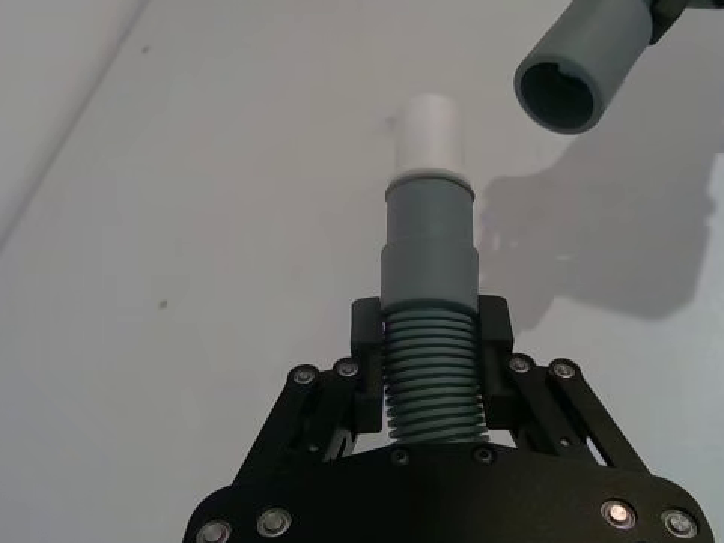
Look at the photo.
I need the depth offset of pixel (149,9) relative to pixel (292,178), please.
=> The depth of pixel (149,9) exceeds that of pixel (292,178) by 175 mm.
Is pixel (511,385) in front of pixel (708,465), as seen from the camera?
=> Yes
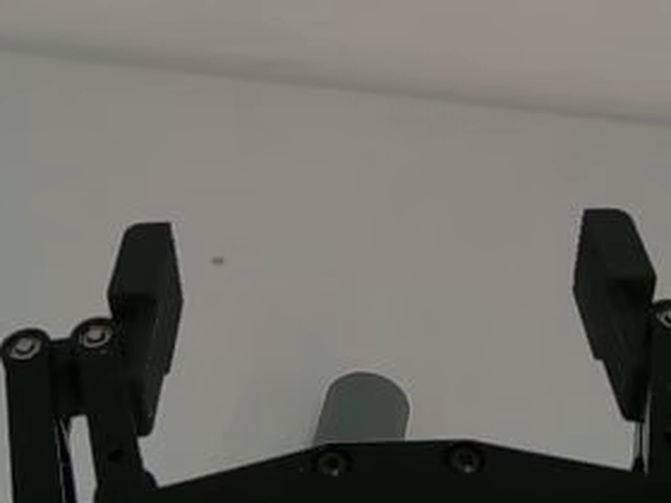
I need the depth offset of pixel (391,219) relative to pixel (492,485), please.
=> The depth of pixel (391,219) exceeds that of pixel (492,485) by 292 mm.
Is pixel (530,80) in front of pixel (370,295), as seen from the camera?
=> No
